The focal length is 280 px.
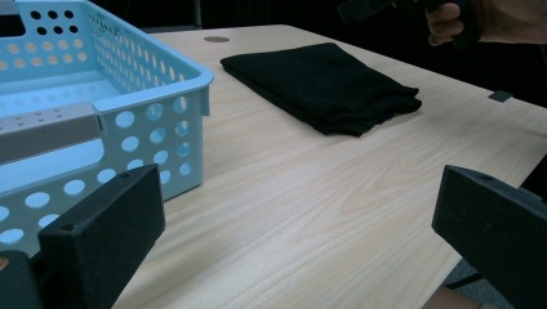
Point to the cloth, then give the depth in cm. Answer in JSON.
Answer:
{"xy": [323, 83], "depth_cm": 34.4}

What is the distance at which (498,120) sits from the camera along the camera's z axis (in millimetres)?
342

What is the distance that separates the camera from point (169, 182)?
0.603ft

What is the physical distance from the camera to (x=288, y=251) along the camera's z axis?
0.545 ft

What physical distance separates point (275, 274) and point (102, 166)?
4.26 inches

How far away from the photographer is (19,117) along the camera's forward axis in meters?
0.107

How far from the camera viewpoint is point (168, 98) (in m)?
0.149

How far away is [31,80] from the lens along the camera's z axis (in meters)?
0.319

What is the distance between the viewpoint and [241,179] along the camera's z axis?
8.53 inches

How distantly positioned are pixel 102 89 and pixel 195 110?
0.739ft

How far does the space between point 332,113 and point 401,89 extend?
0.132 m

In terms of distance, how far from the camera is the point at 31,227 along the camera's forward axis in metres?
0.137

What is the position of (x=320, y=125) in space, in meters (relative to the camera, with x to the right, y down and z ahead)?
(0.047, -0.029, 0.282)

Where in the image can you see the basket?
[97,97]

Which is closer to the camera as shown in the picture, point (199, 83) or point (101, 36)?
point (199, 83)

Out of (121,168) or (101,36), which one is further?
(101,36)

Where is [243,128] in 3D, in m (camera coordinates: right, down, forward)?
(-0.031, -0.027, 0.281)

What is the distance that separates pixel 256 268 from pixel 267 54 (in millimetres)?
328

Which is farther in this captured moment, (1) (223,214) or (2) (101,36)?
(2) (101,36)
